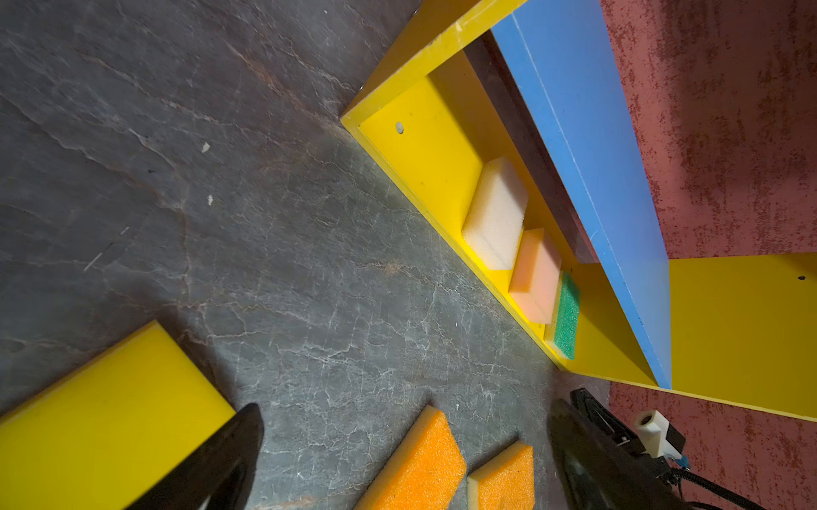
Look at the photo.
### Which direction, right or left as seen by the camera, moves the green-topped rectangular foam sponge near 560,333 horizontally farther from the orange sponge near 418,479?
Right

### To tow the green-topped rectangular foam sponge near 560,333 over to the orange sponge near 418,479, which way should the robot drag it, left or right?
Left

### If two balls were rolled at equal speed straight from the camera, one to the green-topped rectangular foam sponge near 560,333 and one to the orange sponge near 418,479, which object would be hit later, the orange sponge near 418,479 or the green-topped rectangular foam sponge near 560,333?
The green-topped rectangular foam sponge

